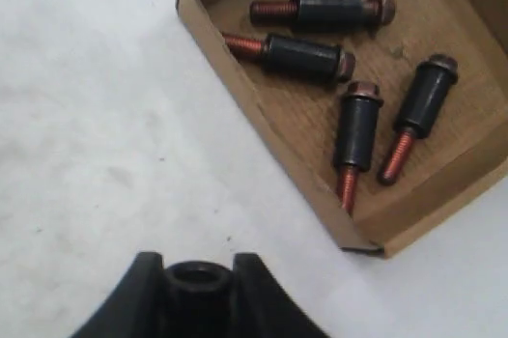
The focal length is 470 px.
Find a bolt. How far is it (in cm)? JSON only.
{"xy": [436, 76], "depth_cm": 24.2}
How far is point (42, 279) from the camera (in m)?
0.22
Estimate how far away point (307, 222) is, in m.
0.24
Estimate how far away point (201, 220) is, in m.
0.23
